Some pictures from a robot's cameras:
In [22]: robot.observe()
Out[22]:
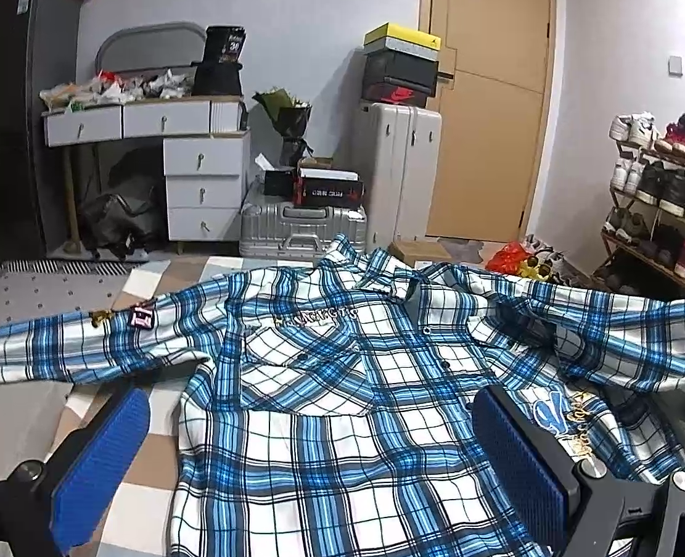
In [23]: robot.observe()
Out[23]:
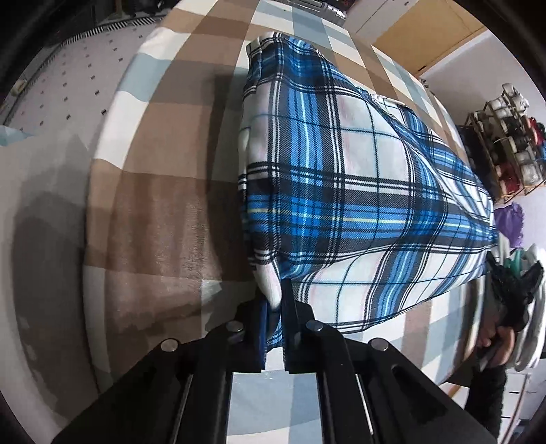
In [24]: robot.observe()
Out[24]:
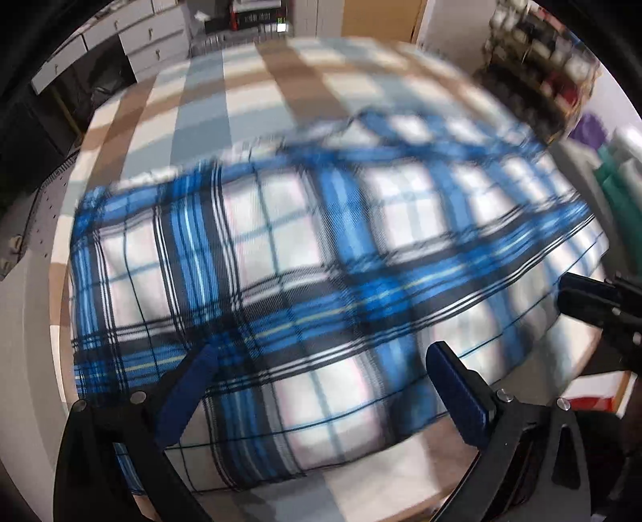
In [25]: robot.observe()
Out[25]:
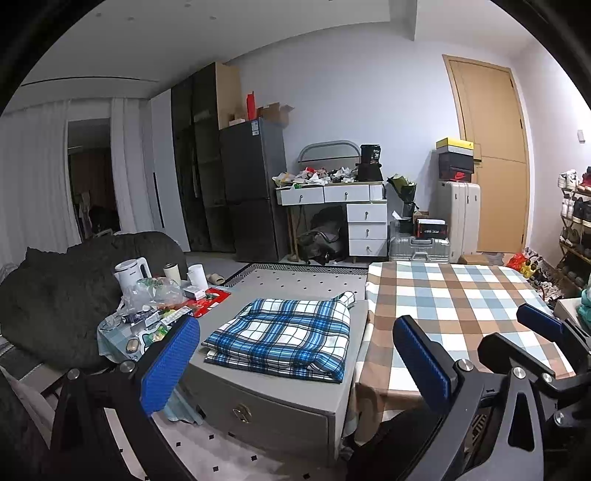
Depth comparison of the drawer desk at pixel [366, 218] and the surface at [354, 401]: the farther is the drawer desk at pixel [366, 218].
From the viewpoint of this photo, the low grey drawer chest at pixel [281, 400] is 0.28 metres away.
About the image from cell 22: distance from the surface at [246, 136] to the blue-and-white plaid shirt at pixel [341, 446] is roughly 1.43 metres
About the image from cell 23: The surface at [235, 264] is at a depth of 0.14 metres.
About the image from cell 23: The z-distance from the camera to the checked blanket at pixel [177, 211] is 0.13 metres.
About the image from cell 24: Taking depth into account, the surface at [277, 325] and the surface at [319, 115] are 0.20 metres apart.
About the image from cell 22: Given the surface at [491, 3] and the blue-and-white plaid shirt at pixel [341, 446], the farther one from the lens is the surface at [491, 3].
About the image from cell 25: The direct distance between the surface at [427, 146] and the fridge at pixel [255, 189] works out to 1.56 metres.
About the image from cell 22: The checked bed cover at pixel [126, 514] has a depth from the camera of 0.21 metres.
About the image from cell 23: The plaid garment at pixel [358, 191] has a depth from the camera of 0.11 metres.
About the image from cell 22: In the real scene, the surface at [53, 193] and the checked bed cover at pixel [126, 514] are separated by 1.79 metres, point to point.
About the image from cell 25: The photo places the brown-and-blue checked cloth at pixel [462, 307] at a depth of 0.46 metres.
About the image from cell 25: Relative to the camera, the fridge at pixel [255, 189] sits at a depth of 1.78 metres.
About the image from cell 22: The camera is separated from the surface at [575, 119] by 1.80 metres.
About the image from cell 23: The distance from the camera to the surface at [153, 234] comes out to 0.12 metres.
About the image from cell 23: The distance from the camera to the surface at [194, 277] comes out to 0.12 metres.
